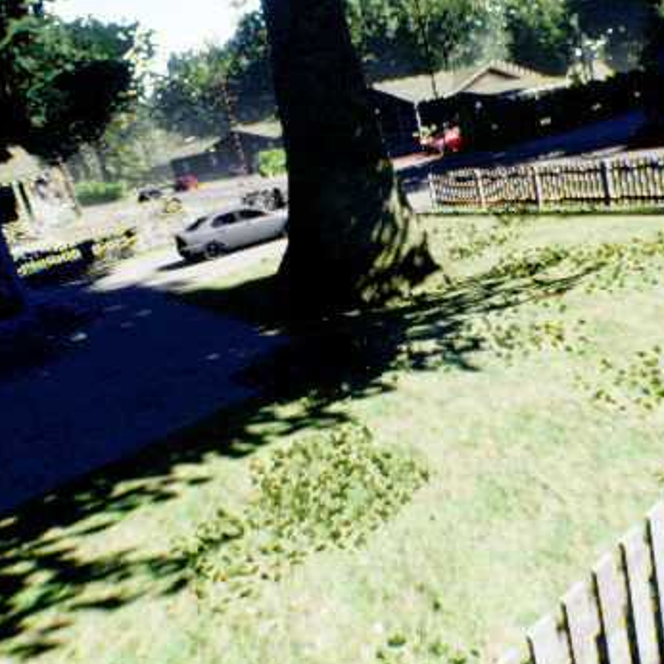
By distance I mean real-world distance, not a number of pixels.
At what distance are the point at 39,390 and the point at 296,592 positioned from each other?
30.2 feet

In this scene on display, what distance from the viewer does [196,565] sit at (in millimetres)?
6160

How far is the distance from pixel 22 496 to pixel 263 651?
198 inches

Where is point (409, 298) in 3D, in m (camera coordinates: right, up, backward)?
(1.64, 0.72, -12.59)

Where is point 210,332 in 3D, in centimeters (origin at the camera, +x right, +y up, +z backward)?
(-256, 4, -1384)

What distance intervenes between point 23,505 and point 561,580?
6.64 meters

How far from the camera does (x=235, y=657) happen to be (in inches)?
198

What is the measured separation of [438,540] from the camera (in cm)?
554

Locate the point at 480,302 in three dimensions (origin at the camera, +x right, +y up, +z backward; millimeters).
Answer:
(2810, 574, -11238)

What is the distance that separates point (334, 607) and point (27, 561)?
147 inches

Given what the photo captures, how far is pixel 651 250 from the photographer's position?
447 inches

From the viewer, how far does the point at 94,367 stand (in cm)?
1350

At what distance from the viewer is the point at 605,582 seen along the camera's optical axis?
2.79 metres

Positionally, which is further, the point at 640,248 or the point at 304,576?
the point at 640,248

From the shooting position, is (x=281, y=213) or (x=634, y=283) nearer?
(x=634, y=283)

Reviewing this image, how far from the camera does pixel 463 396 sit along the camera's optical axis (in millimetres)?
7935

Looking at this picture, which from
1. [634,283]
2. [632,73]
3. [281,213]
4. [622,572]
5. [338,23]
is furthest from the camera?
[632,73]

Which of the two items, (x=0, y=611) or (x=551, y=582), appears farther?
(x=0, y=611)

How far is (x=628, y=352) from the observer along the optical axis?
7820 mm

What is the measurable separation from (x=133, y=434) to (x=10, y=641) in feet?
12.5

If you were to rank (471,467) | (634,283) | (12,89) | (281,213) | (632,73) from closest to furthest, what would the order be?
(471,467) → (634,283) → (281,213) → (12,89) → (632,73)

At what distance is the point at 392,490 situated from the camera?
6.45 m

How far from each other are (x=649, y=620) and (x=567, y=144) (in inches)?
1368
